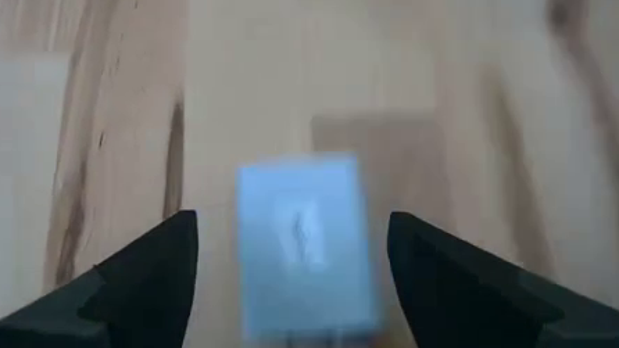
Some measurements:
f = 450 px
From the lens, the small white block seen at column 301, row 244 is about 12.1 cm away.
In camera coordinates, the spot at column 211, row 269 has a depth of 13.8 cm.
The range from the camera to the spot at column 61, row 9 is 16.0 cm.
